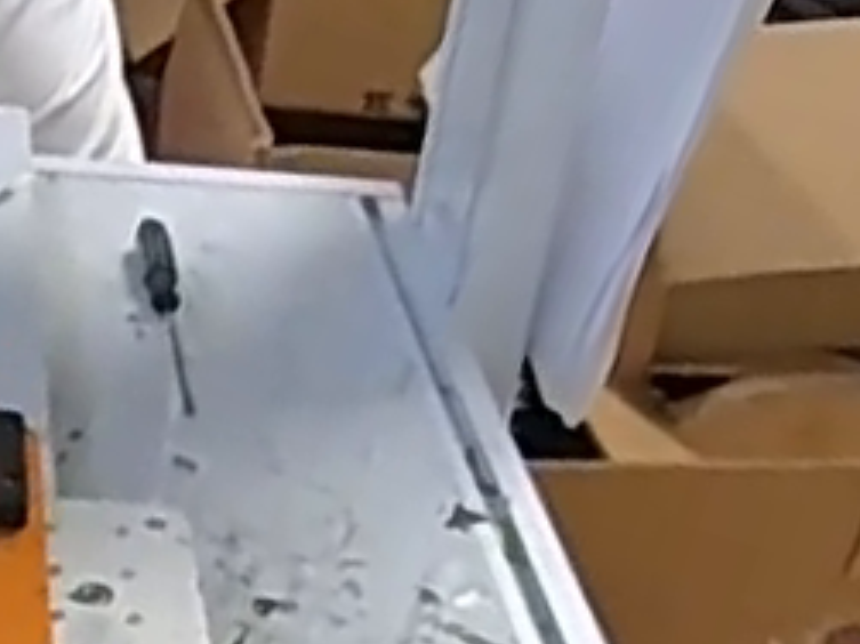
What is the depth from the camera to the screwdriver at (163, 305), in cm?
73.5
